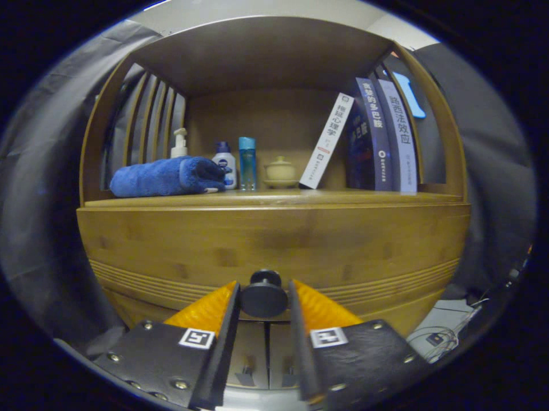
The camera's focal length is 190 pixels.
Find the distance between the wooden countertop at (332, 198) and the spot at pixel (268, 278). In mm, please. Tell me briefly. roughly 95 mm
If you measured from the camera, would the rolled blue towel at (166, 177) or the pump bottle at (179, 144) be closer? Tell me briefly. Pretty sure it's the rolled blue towel.
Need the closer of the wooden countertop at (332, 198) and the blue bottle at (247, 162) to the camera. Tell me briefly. The nearer one is the wooden countertop.
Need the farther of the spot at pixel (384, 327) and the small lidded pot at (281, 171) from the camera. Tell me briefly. The small lidded pot at (281, 171), by depth.
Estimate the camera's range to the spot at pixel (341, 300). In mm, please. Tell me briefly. Maybe 157 mm.
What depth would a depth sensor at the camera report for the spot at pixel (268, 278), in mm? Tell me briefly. Approximately 142 mm.
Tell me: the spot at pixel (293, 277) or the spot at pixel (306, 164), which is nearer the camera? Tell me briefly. The spot at pixel (293, 277), it seems.
